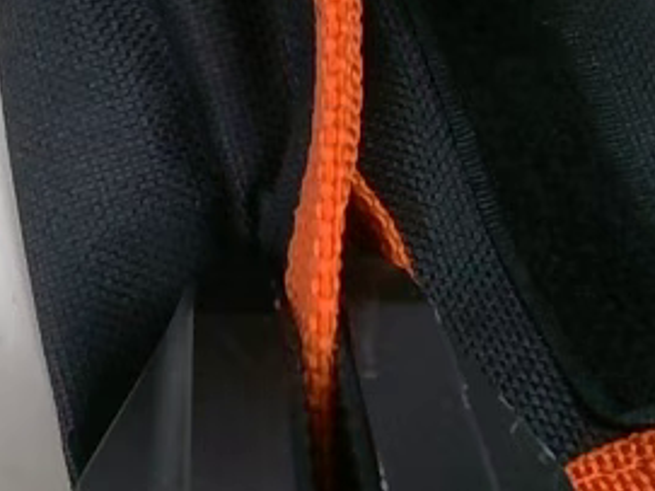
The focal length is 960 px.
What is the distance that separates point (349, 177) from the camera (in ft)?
0.29

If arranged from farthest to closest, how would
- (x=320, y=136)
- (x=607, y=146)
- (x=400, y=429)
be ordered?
(x=607, y=146) > (x=320, y=136) > (x=400, y=429)

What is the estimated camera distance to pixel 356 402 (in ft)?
0.23

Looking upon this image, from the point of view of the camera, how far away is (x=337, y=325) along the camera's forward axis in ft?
0.26

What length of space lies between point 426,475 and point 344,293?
0.063 ft

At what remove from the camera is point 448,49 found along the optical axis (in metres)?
0.11

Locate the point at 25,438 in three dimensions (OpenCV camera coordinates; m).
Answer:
(-0.030, 0.019, 0.093)

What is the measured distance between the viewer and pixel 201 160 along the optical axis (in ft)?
0.33

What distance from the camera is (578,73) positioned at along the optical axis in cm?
11.5

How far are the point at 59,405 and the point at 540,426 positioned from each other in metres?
0.05

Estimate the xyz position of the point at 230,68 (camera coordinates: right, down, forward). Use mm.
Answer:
(-11, -19, 102)

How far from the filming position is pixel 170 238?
0.318 ft

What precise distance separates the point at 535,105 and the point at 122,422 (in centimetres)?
6.4

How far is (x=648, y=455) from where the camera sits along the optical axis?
0.317ft

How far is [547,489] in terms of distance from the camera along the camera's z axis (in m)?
0.07

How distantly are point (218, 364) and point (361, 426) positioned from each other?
1.1cm

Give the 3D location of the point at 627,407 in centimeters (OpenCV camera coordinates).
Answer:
(2.9, 1.6, 9.8)

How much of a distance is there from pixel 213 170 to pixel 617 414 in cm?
4.7

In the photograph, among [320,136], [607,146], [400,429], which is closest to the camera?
[400,429]

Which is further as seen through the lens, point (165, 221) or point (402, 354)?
point (165, 221)

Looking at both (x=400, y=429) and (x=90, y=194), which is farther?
(x=90, y=194)

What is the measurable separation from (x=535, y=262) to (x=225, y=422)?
0.05 m
